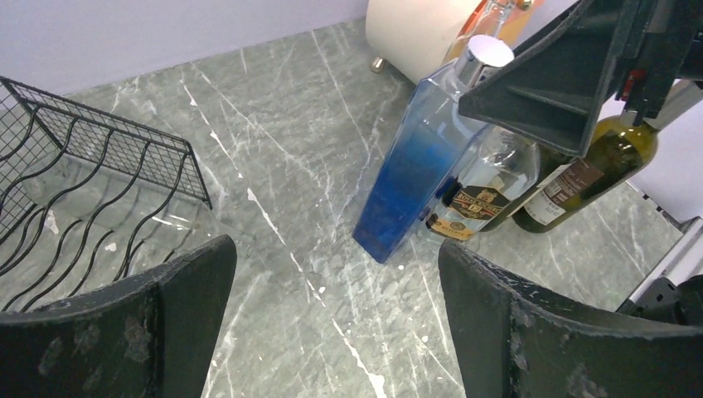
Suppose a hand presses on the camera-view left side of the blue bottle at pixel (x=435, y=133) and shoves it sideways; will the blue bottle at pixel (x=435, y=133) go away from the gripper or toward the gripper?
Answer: away from the gripper
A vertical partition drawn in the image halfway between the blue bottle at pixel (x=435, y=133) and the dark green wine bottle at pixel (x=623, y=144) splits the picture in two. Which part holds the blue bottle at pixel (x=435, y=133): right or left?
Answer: left
